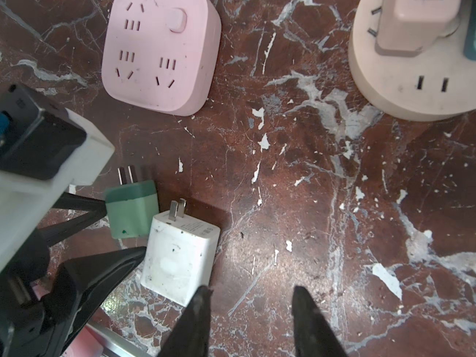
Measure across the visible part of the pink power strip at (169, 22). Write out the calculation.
Actual size ≈ 10.1 cm
Opposite edges: (110, 11), (221, 32)
Size in pixels = sqrt((221 - 110)^2 + (32 - 11)^2) = 113 px
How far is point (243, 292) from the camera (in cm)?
21.6
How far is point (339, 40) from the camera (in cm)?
19.1
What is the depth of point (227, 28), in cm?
21.8
